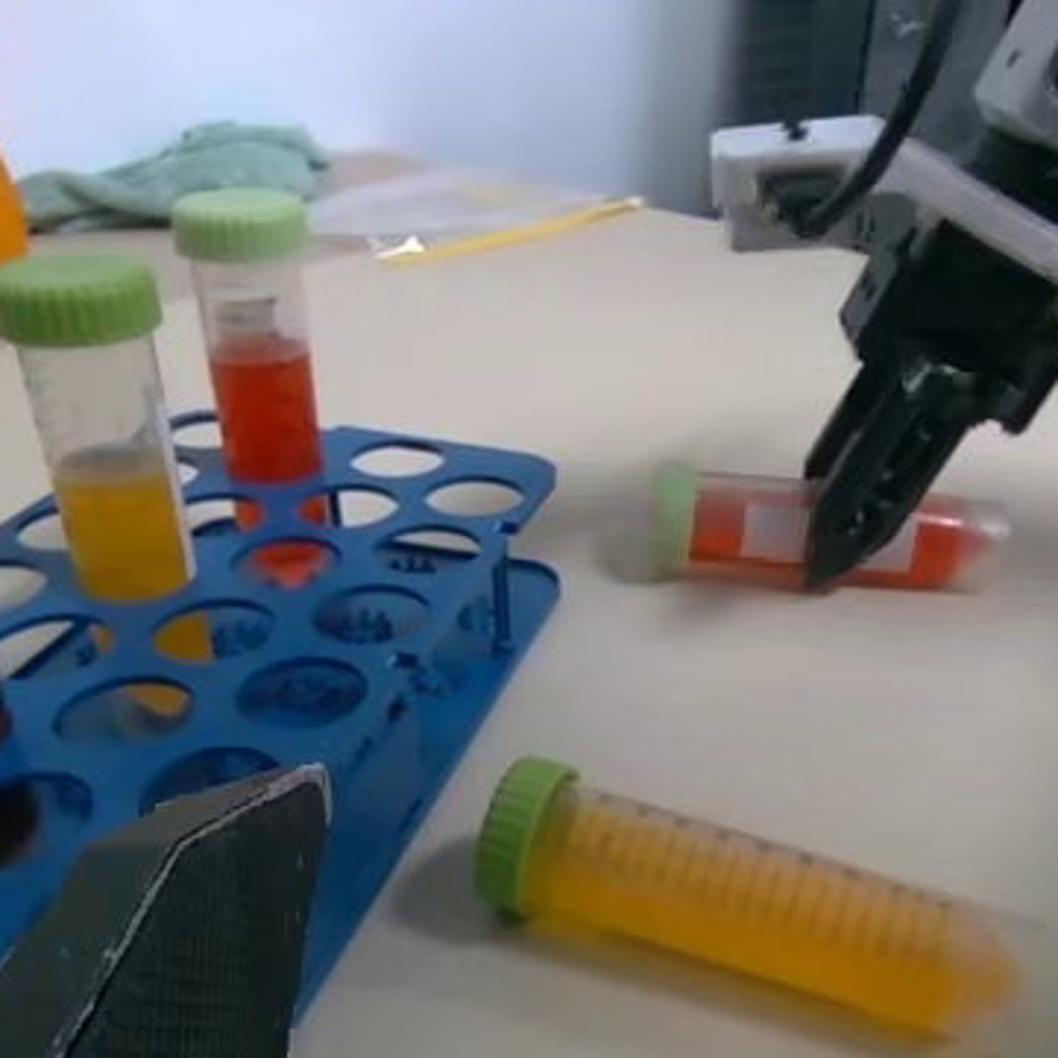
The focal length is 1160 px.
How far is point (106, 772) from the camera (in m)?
0.23
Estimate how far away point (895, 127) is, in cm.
28.2
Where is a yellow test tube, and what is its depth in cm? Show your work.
Pixel: (570, 854)
Opposite edges: (485, 825), (1007, 1004)
Size in pixels = sqrt((1007 - 485)^2 + (1004 - 825)^2) = 552 px
Physical size: about 10.9 cm
Depth = focal length * physical size / size in pixels = 1160 * 10.9 / 552 = 22.9 cm
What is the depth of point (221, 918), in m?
0.08
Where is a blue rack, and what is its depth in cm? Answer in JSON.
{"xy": [367, 672], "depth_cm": 25.2}
